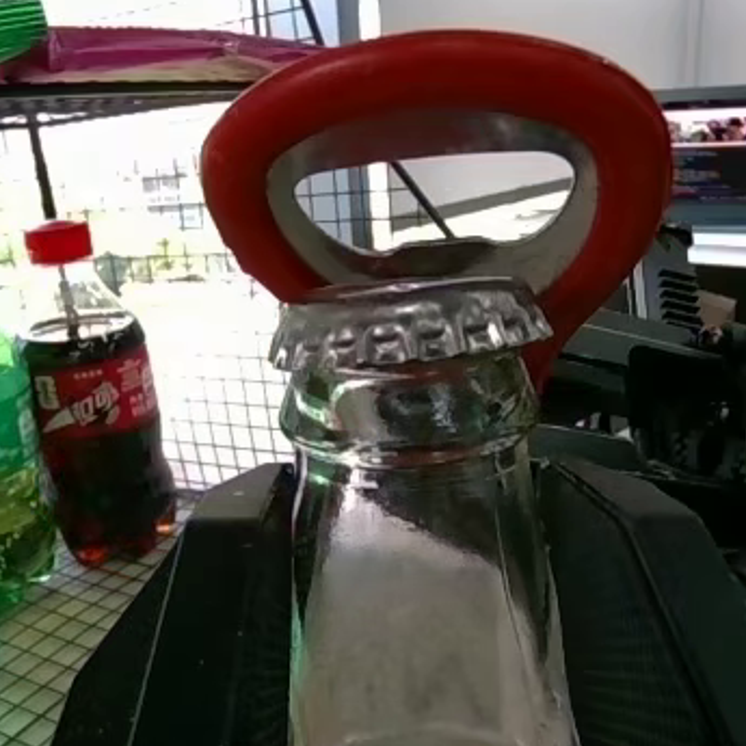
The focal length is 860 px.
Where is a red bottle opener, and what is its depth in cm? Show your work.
Location: (420, 94)
Edges: (227, 110), (647, 244)
Size in pixels = sqrt((647 - 227)^2 + (244 - 110)^2) = 441 px
Physical size ≈ 4.0 cm
Distance = focal length * physical size / size in pixels = 860 * 4.0 / 441 = 7.8 cm
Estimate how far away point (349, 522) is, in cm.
9.2
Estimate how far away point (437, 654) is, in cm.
9.1
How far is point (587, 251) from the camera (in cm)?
8.1
